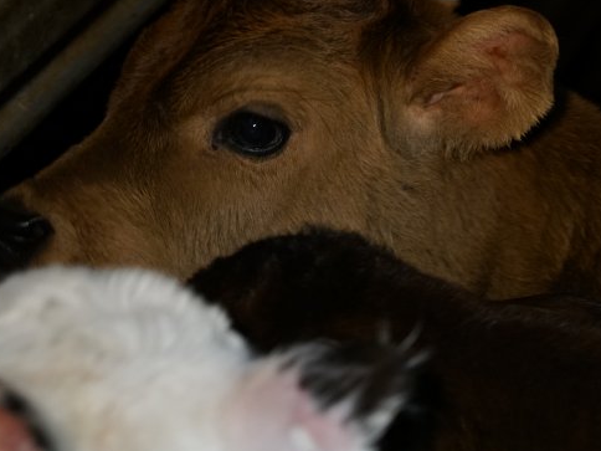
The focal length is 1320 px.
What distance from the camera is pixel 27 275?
173cm

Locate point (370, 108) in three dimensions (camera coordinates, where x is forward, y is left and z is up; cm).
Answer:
(279, -15, 25)

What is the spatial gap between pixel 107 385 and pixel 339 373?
252 mm

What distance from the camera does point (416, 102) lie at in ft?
9.03

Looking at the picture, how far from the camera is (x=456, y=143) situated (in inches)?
109

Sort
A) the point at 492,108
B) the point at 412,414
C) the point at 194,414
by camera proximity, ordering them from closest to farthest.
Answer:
the point at 194,414 < the point at 412,414 < the point at 492,108

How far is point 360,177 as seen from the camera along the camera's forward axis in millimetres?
2797

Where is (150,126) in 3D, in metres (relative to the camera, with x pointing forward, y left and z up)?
(2.73, 0.31, 0.21)

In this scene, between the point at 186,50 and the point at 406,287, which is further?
the point at 186,50

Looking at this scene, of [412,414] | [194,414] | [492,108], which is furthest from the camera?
[492,108]

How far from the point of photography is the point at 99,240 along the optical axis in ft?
8.92

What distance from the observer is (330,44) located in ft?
9.04

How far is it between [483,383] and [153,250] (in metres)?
0.93

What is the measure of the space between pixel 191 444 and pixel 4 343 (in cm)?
28

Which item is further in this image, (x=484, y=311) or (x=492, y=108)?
(x=492, y=108)

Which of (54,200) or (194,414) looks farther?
(54,200)

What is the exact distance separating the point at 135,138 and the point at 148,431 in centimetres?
140

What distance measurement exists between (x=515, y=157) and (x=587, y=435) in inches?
39.3

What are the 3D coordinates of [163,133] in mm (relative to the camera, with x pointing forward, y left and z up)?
(2726, 284, 190)

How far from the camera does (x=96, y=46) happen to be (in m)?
2.64

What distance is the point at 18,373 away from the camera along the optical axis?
4.73 feet

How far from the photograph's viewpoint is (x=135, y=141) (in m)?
2.73

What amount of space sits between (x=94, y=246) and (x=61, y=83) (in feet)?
1.19
